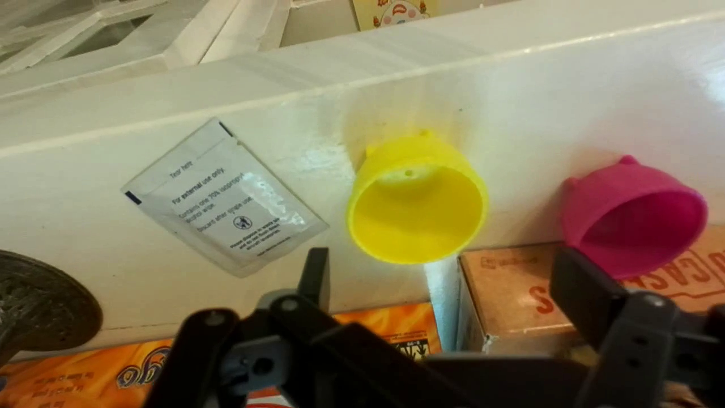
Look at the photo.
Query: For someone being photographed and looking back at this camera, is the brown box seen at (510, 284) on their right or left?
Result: left
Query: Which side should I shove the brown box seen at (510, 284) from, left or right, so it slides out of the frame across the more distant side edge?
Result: right
